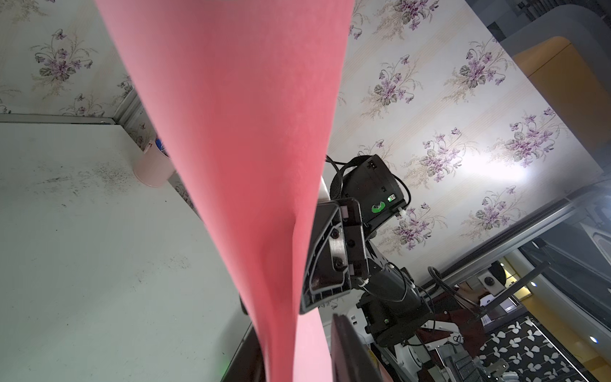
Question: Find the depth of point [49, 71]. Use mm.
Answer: 556 mm

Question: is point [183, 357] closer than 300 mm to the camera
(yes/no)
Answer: no

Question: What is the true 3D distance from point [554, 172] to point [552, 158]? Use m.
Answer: 0.036 m

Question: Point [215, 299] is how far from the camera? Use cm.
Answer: 65.5 cm

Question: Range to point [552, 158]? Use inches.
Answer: 24.8 in

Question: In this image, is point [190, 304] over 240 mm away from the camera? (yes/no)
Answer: yes

